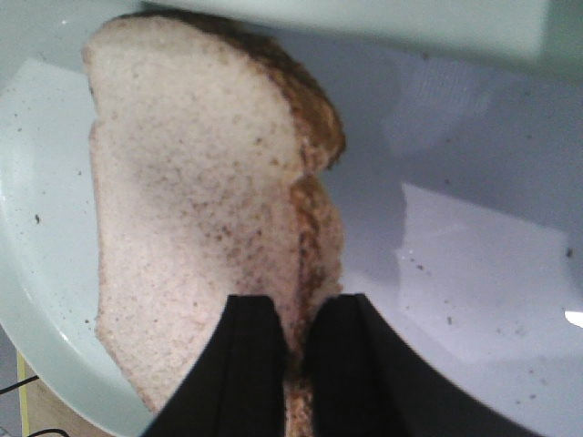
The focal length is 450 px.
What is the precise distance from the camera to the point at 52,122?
196 mm

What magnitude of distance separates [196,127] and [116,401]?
15.5cm

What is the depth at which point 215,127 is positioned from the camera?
116 mm

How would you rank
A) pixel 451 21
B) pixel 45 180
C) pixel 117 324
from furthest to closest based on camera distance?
pixel 45 180 > pixel 117 324 > pixel 451 21

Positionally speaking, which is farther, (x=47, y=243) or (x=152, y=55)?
(x=47, y=243)

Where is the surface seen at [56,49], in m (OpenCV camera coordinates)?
(-0.093, -0.063, 0.181)

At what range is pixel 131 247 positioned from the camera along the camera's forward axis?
0.156 meters

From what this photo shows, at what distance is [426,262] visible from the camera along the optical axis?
134 millimetres

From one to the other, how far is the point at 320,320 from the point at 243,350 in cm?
2.1

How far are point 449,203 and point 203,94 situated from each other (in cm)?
7.3

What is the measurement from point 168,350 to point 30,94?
12.9cm

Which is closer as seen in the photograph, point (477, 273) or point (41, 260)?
point (477, 273)

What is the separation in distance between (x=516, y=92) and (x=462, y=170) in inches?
0.91

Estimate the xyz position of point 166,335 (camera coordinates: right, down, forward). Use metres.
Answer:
(-0.042, 0.044, 0.154)

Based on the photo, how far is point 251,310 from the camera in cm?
10.0

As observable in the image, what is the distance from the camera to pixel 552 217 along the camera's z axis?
0.115 meters

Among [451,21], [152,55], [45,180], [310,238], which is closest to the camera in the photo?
[451,21]

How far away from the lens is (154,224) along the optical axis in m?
0.145

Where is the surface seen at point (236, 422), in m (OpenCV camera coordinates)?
(-0.008, 0.032, 0.068)

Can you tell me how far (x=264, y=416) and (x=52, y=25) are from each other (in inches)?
6.71

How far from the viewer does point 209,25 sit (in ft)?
0.375

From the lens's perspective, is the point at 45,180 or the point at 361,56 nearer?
the point at 361,56

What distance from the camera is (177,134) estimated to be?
126mm
